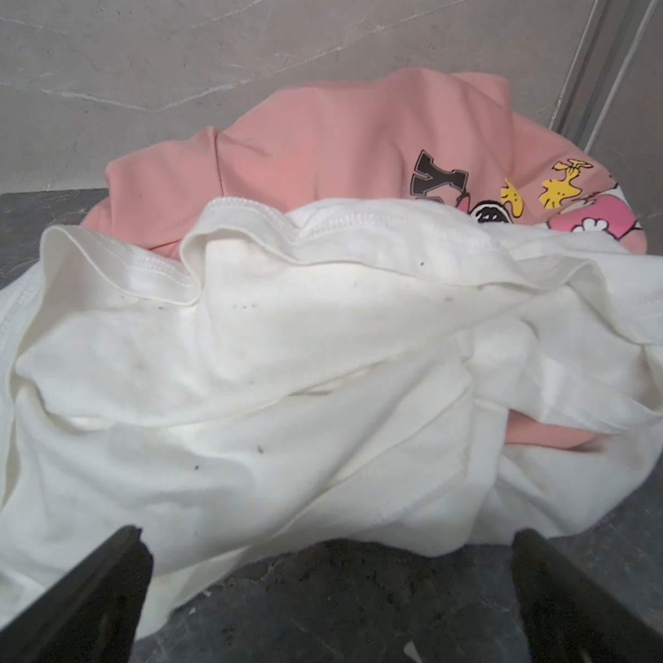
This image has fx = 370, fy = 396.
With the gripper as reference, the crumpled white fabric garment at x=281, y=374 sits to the left.
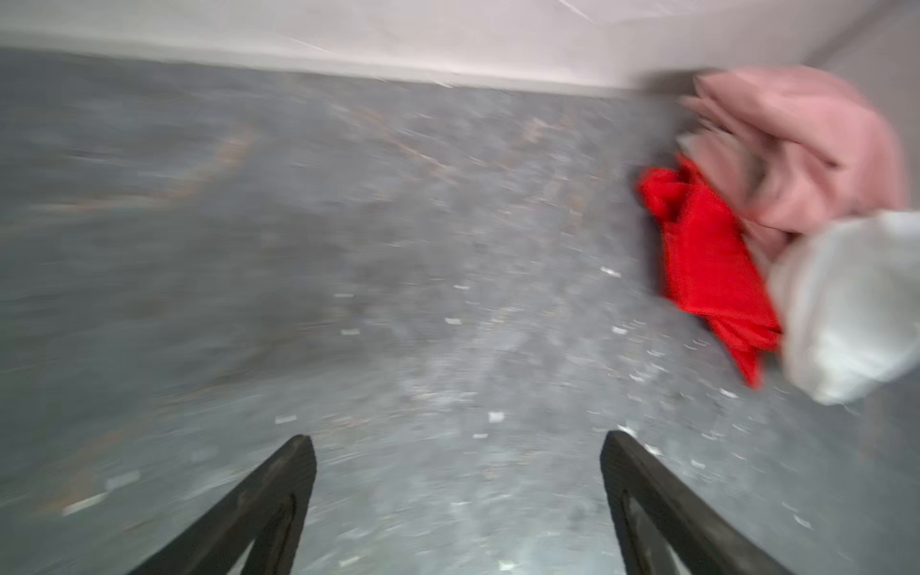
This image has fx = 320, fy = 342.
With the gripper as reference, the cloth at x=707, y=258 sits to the right.
